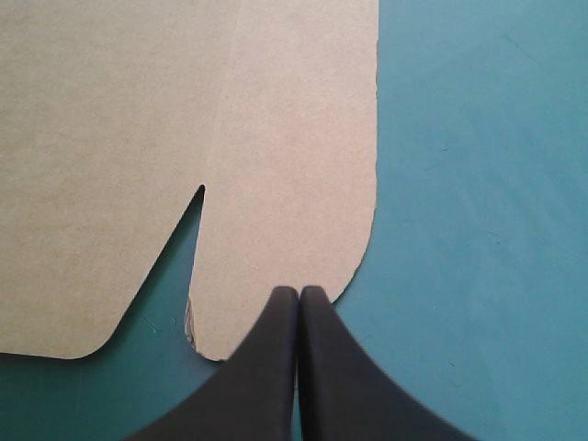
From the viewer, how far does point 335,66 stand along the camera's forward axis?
306mm

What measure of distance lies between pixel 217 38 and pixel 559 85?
23.2cm

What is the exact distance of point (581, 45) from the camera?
1.049 ft

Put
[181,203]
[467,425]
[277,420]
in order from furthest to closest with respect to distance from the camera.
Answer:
1. [181,203]
2. [467,425]
3. [277,420]

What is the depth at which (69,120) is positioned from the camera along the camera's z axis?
283mm

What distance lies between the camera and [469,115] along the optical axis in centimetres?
29.1

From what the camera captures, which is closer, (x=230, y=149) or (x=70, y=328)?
(x=70, y=328)

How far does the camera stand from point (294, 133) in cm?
28.1

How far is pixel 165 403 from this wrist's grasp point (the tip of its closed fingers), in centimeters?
12.7

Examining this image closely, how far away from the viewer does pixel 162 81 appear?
29.9 cm

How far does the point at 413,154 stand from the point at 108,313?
0.192m

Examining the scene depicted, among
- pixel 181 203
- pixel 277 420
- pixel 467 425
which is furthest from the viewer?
pixel 181 203

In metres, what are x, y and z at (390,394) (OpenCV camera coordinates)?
(0.015, 0.031, 0.072)

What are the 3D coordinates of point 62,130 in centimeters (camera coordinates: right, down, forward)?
(-14.1, -4.2, 28.0)

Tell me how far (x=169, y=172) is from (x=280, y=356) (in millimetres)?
202

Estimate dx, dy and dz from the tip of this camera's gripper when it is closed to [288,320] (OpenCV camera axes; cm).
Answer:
(-0.2, -0.6, -2.5)

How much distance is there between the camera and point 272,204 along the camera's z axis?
0.259 m

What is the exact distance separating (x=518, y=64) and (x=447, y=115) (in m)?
0.069

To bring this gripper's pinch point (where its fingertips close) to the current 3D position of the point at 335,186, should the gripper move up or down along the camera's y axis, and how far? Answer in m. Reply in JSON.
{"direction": "up", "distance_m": 0.039}

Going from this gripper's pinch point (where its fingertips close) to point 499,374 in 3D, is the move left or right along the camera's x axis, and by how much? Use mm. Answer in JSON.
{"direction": "right", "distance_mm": 98}

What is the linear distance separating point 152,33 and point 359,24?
0.476 ft

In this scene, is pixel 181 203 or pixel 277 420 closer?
pixel 277 420

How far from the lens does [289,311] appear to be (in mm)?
101

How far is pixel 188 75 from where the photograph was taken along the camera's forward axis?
0.989 ft

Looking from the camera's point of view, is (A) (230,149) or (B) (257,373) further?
(A) (230,149)

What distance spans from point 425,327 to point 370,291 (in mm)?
32

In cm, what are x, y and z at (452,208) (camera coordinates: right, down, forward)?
(9.1, 0.5, 26.1)
